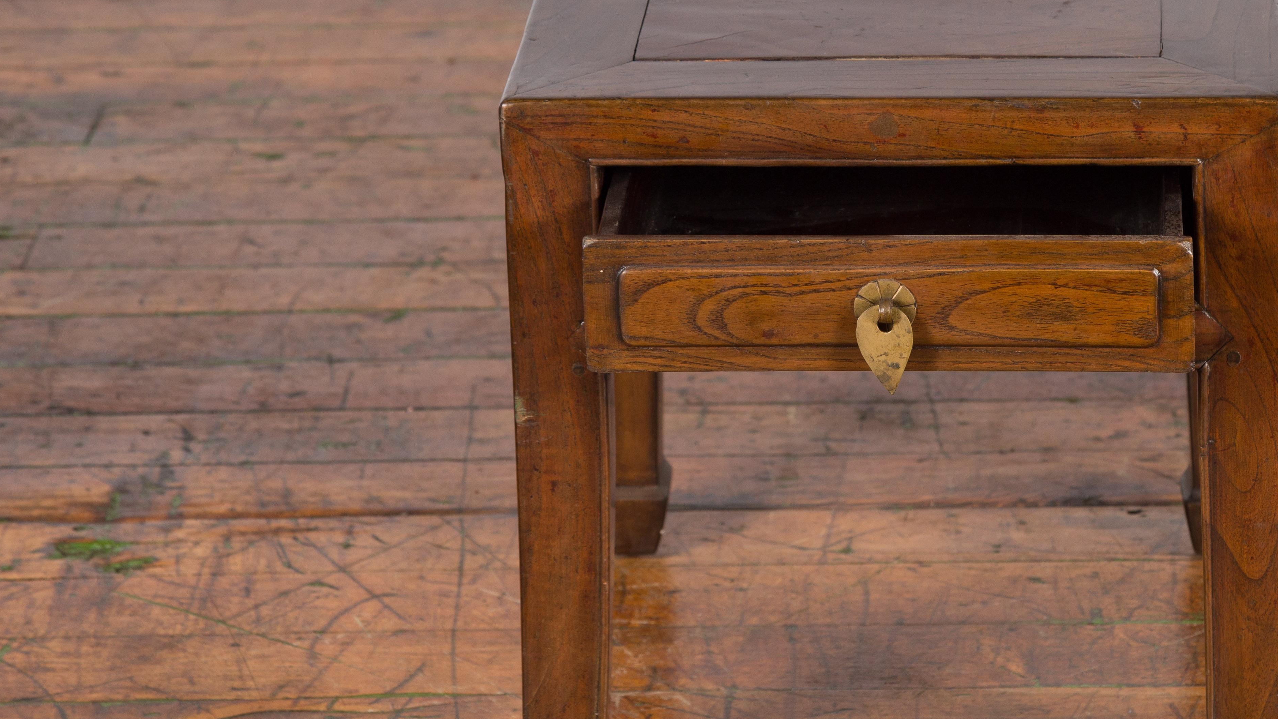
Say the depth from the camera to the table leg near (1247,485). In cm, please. 167
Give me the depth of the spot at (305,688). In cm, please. 189
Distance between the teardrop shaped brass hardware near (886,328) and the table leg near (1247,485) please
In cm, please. 22
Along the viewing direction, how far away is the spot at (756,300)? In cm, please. 160
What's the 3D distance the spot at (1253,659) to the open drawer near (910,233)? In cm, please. 30
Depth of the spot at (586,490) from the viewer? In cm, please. 170
